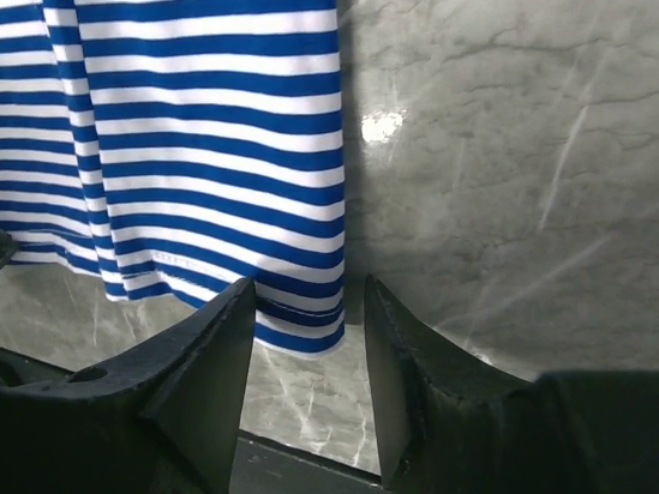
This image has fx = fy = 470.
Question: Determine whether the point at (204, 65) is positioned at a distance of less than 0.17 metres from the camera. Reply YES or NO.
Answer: YES

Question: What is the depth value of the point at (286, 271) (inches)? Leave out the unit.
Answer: 5.7

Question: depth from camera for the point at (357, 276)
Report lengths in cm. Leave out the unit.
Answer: 15.2

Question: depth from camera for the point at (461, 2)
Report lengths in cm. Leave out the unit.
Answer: 10.0

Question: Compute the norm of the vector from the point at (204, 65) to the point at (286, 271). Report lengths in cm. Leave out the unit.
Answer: 6.4

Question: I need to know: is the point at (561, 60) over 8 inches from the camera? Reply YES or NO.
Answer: NO

